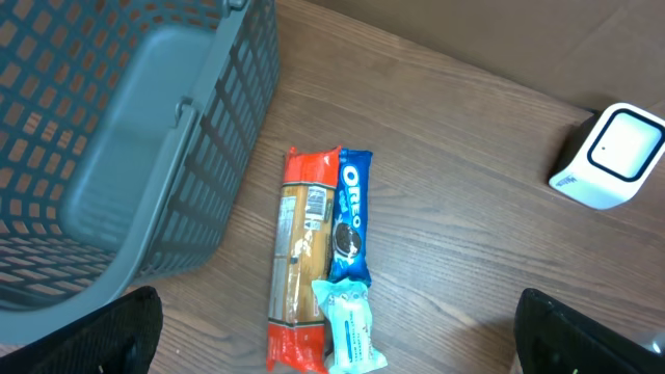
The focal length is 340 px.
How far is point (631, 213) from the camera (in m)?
0.499
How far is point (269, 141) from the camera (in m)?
0.528
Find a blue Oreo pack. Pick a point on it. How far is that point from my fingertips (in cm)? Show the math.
Where the fingertips would meet: pixel (330, 307), depth ≈ 9.5 cm
Blue Oreo pack: pixel (349, 212), depth ≈ 46.2 cm
Forward = object depth - fingertip depth = 46.2 - 9.5 = 36.7 cm
Right of the fingertips ≈ 2.3 cm
Down from the fingertips ≈ 0.0 cm
Straight-line distance = √(forward² + right² + down²) = √(36.7² + 2.3² + 0.0²) = 36.8 cm
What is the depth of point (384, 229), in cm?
49.3
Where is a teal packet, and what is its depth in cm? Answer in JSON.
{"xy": [354, 358], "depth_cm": 41.0}
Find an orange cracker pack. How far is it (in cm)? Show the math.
Location: (301, 263)
Edge pixels: (274, 257), (328, 260)
Size in the image = √((328 - 274)² + (260 - 257)²) = 54 px
Actual size ≈ 7.2 cm
Distance from the camera = focal length · actual size / size in the image = 340 · 7.2 / 54 = 45.3 cm
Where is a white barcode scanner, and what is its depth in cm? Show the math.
Location: (613, 150)
Edge pixels: (583, 202), (636, 108)
Size in the image = √((636 - 583)² + (202 - 108)²) = 108 px
Actual size ≈ 13.9 cm
Distance from the camera = focal length · actual size / size in the image = 340 · 13.9 / 108 = 43.8 cm
